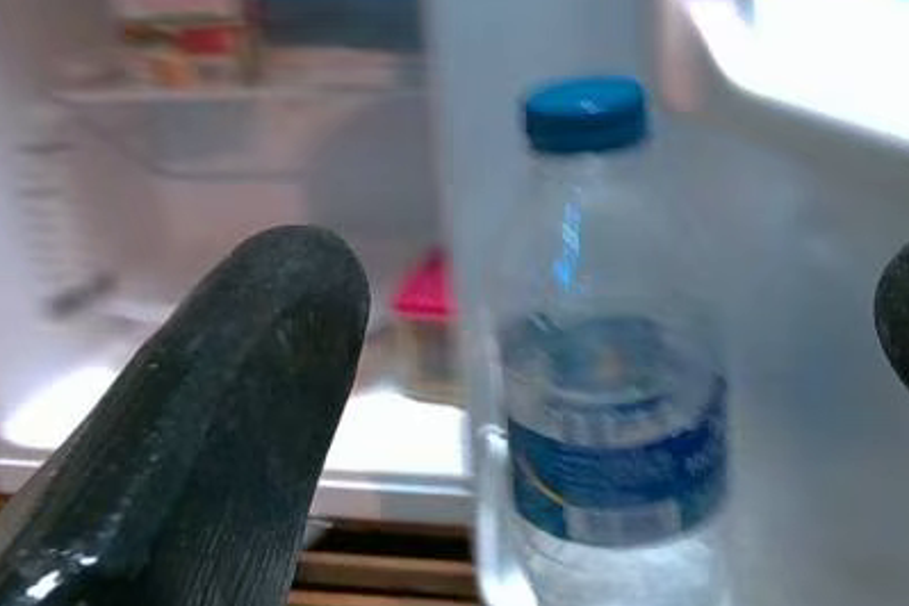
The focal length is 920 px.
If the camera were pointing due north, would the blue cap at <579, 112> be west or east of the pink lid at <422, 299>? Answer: east
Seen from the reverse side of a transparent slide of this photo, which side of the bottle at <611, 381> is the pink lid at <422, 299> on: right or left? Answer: right
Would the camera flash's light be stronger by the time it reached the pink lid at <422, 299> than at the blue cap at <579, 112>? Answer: no
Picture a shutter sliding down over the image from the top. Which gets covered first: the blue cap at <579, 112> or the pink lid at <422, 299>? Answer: the blue cap
